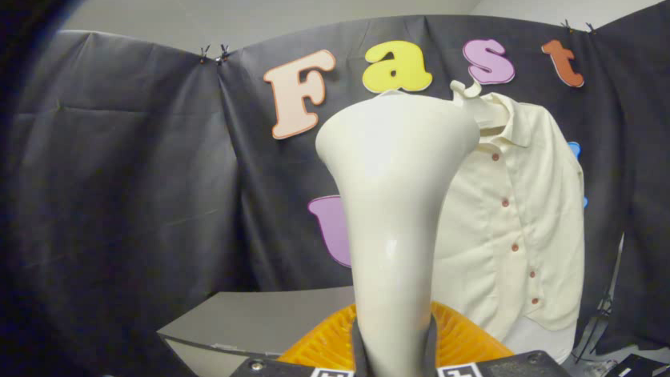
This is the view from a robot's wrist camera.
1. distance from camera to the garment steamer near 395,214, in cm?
The depth is 11 cm.
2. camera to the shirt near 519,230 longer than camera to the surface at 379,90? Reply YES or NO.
NO
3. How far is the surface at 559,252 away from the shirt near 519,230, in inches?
Looks like 5 in.
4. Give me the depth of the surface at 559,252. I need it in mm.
Roughly 357 mm.
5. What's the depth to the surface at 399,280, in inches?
4 in, roughly.
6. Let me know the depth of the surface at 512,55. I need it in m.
The depth is 0.71 m.
